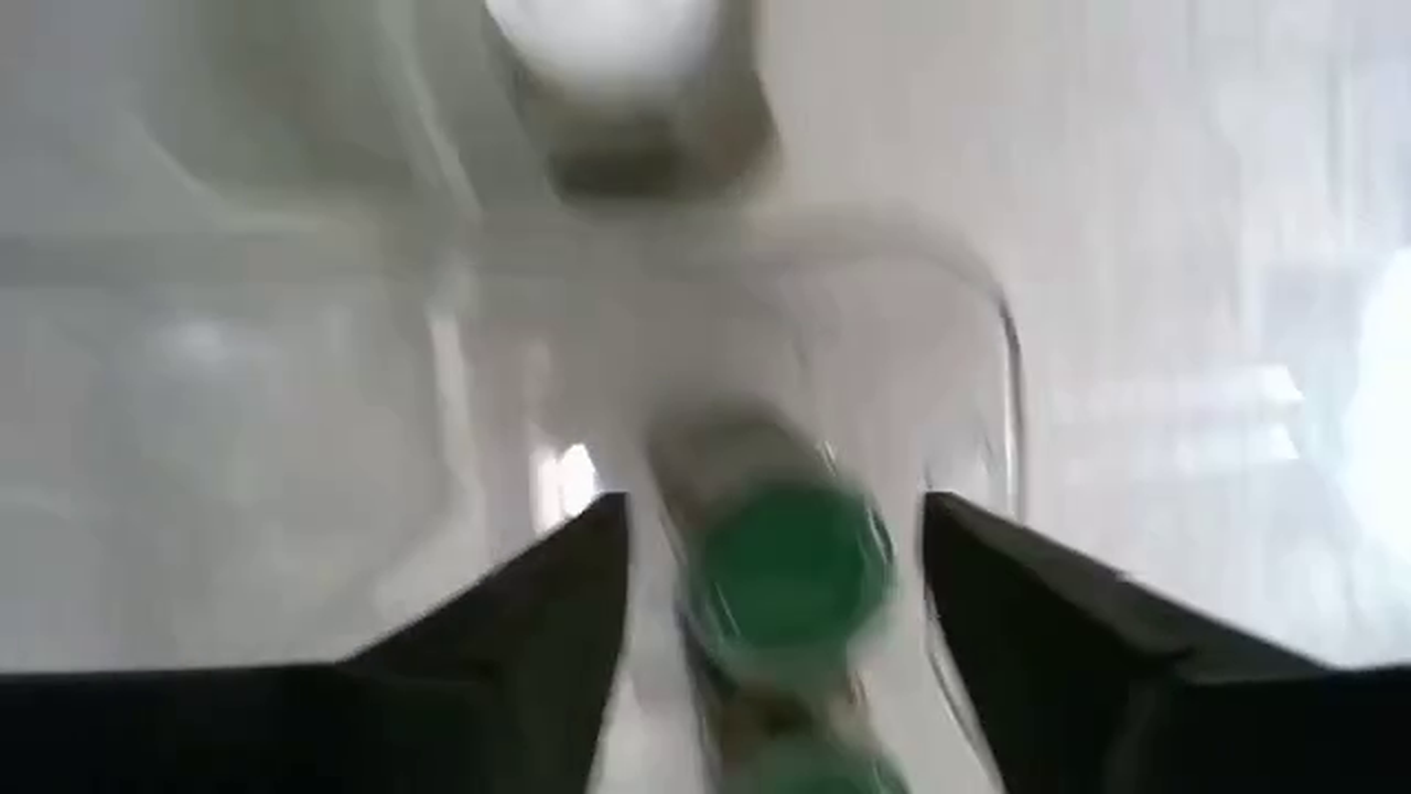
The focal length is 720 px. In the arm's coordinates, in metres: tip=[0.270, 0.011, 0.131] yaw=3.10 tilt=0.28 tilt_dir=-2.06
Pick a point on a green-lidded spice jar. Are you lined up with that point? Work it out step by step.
Green-lidded spice jar: at (783, 561)
Where the gripper would land: (693, 412)
Offset right in the image: about 0.008 m
Offset up in the image: about -0.017 m
Image right, in the arm's axes = (cos(yaw), sin(yaw)) = (cos(3.10), sin(3.10)) = (-0.999, 0.042)
Image up, in the arm's axes = (-sin(yaw), cos(yaw)) = (-0.042, -0.999)
Move = offset right * image right + offset up * image up = 0.008 * (-0.999, 0.042) + (-0.017) * (-0.042, -0.999) = (-0.007, 0.017) m
Target = tip + move = (0.270, 0.011) + (-0.007, 0.017) = (0.263, 0.028) m
Length of the move = sqrt((-0.007)^2 + 0.017^2) = 0.018 m
Lined up (within 0.02 m)? 0.018 < 0.02, so yes
